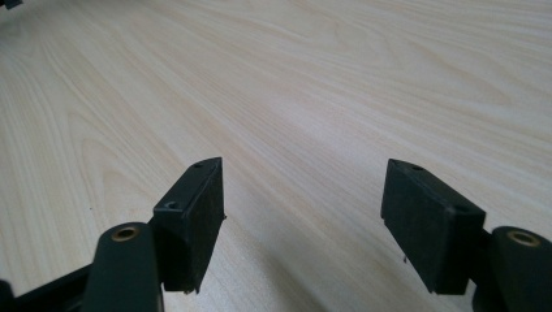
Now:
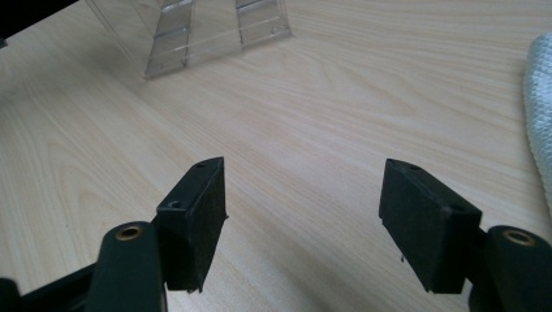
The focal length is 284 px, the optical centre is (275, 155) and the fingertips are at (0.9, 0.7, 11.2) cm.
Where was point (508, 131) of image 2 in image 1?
out of view
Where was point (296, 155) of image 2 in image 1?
[358, 143]
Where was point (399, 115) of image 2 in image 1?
[487, 103]
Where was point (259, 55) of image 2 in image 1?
[306, 24]
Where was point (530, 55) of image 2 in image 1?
out of view
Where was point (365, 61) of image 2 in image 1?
[438, 36]
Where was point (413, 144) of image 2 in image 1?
[510, 141]
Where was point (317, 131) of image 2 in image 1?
[383, 117]
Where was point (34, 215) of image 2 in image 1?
[54, 193]
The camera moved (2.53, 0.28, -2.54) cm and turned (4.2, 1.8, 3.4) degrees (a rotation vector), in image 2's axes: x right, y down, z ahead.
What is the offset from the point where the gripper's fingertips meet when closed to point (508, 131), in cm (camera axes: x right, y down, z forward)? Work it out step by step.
In image 1: out of view, so can't triangulate
Depth ≈ 14.6 cm
Right of the camera = (x - centre x) · depth / focal length = (508 - 275) · 14.6 / 284 = 12.0 cm
Down from the camera = (y - centre y) · depth / focal length = (131 - 155) · 14.6 / 284 = -1.2 cm
From the fingertips = (right, down, depth) - fingertips = (12.0, -1.2, 14.6) - (0.9, 0.7, 11.2) = (11.1, -1.9, 3.4) cm
Is that point where the fingertips would close? no
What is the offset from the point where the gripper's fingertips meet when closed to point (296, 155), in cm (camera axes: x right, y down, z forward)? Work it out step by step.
In image 1: (358, 143)
Lens distortion: small
With the camera's turn undone = (358, 143) rotated by (-4.2, -1.8, -3.4) degrees = (348, 159)
Parallax in x = 348 - 296 = 52 px
Pixels from centre = 348 - 275 = 73 px
Depth = (focal length · move right - pixels from centre · move ahead) / parallax = (284 · 2.53 - 73 · (-2.54)) / 52 = (718.52 - (-185.42)) / 52 = 903.94 / 52 = 17.4 cm
Right of the camera = (x - centre x) · depth / focal length = (296 - 275) · 17.4 / 284 = 1.3 cm
Down from the camera = (y - centre y) · depth / focal length = (155 - 155) · 17.4 / 284 = 0.0 cm
From the fingertips = (right, down, depth) - fingertips = (1.3, 0.0, 17.4) - (0.9, 0.7, 11.2) = (0.4, -0.7, 6.2) cm
Is that point where the fingertips would close? no
